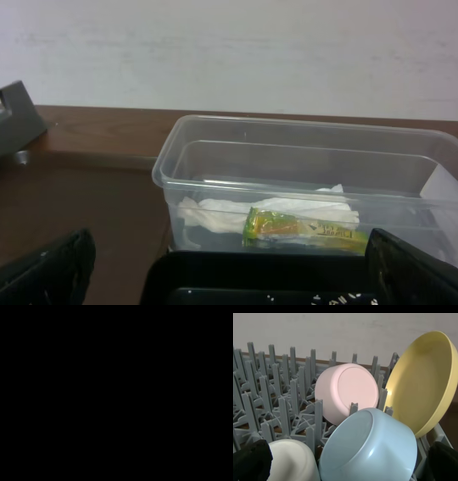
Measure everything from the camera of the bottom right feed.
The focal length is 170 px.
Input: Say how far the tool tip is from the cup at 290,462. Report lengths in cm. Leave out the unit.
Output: 7.4
